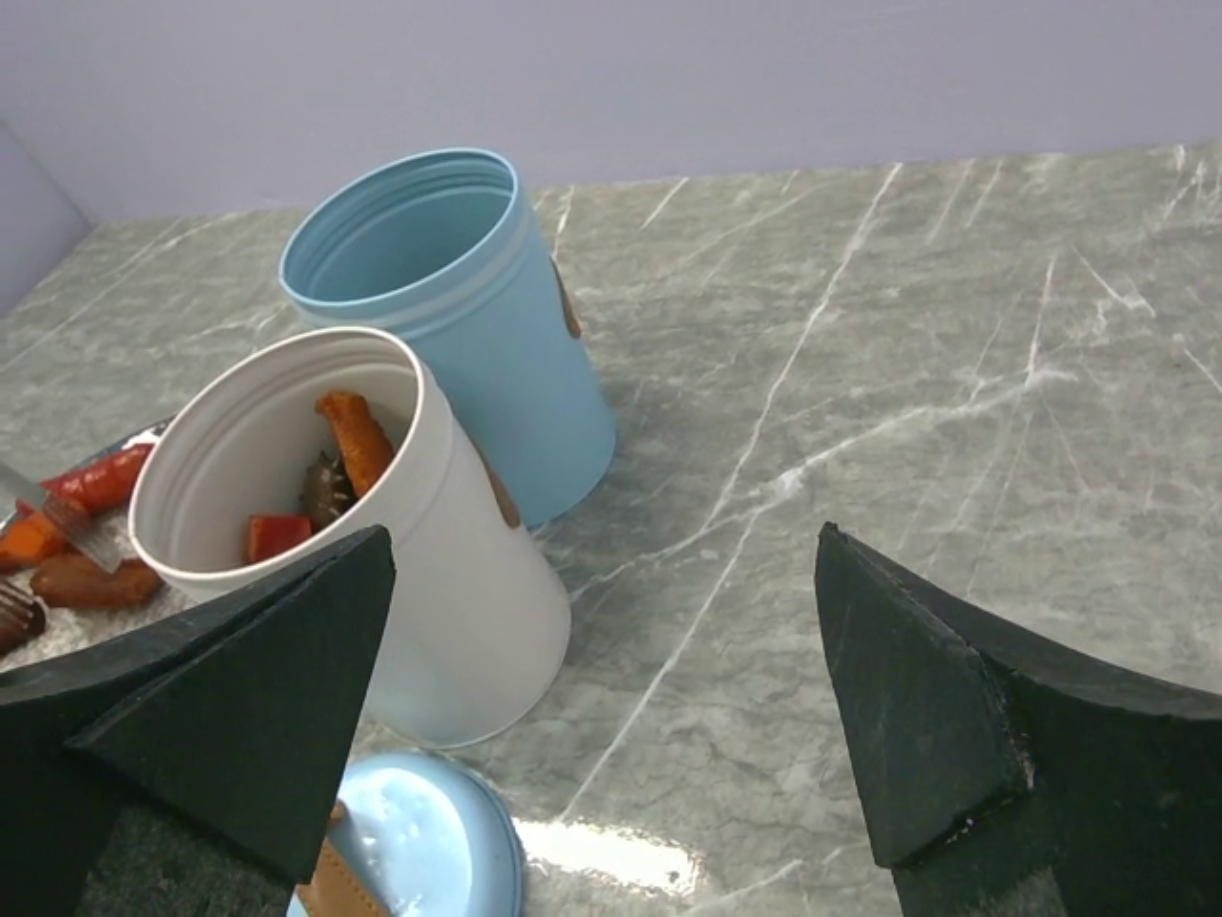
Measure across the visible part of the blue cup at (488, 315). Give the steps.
Real span: about 17.5 cm
Opposite edges: (347, 185), (613, 431)
Apparent span = sqrt((613 - 347)^2 + (431 - 185)^2) = 362 px
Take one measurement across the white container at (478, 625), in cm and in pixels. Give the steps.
Real span: about 18.0 cm
Opposite edges: (194, 402), (566, 646)
Apparent span = sqrt((566 - 194)^2 + (646 - 402)^2) = 445 px
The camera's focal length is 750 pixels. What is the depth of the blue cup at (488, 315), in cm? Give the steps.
Distance = focal length * real span / apparent span = 750 * 17.5 / 362 = 36.3 cm
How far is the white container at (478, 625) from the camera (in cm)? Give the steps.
Distance = focal length * real span / apparent span = 750 * 18.0 / 445 = 30.3 cm
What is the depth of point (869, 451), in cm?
37.0
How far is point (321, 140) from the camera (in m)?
0.628
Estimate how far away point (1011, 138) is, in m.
0.477
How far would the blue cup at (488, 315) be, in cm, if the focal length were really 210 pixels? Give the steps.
Distance = focal length * real span / apparent span = 210 * 17.5 / 362 = 10.2 cm
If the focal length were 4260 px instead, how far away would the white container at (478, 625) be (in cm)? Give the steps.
Distance = focal length * real span / apparent span = 4260 * 18.0 / 445 = 172.3 cm
